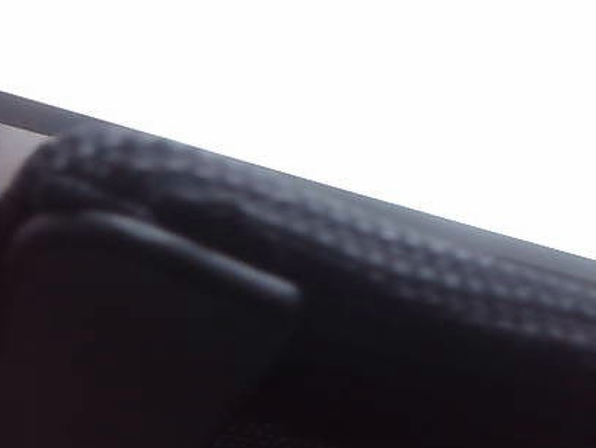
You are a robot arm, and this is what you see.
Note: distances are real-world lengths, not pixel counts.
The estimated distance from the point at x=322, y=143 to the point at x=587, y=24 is 35.0 inches.
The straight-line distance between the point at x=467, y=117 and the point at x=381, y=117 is 5.1 inches.
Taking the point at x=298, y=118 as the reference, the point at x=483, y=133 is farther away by 5.2 inches.
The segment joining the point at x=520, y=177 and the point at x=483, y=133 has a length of 2.5 inches.
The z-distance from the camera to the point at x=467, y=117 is 26.7 inches.
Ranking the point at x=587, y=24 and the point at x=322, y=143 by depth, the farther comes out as the point at x=587, y=24.
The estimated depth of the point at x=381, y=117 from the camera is 23.5 inches.
